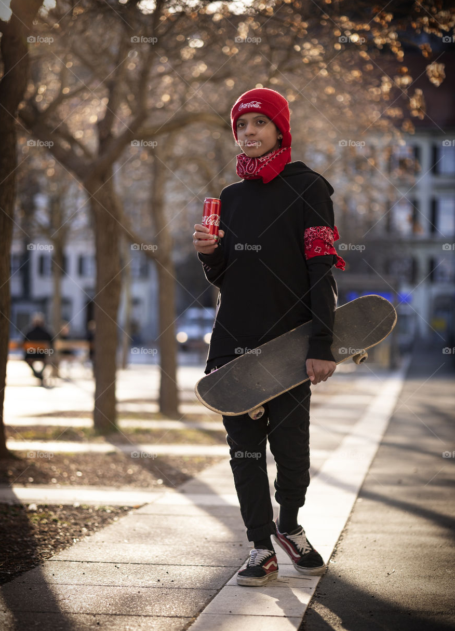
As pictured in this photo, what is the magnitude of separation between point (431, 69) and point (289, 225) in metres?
4.99

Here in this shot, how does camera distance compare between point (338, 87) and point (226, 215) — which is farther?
point (338, 87)

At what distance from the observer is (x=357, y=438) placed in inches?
379

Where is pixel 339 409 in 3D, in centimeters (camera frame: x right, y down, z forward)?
(192, 161, 1378)

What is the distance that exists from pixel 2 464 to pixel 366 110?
850 cm

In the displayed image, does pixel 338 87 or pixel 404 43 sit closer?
pixel 404 43

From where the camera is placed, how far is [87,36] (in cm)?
1094

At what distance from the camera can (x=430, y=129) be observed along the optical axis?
58.0 meters

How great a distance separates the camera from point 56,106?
952 centimetres

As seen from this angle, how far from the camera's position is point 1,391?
702cm

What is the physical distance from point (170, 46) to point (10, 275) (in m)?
4.80

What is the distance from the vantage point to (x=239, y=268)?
3.68m

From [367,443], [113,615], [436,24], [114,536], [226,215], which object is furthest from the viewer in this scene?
[367,443]

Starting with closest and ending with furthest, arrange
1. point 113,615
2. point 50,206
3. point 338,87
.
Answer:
point 113,615, point 338,87, point 50,206

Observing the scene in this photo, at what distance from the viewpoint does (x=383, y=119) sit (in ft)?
45.0

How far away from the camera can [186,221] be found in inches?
983

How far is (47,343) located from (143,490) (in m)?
14.3

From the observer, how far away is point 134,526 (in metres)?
4.87

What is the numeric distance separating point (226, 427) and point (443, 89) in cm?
5873

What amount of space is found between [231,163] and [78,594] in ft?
40.7

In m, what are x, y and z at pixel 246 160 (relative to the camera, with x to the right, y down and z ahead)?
(0.09, -0.72, 3.72)

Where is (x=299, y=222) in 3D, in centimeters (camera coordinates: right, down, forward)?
(33, -42, 366)

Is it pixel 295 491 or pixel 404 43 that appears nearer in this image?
pixel 295 491
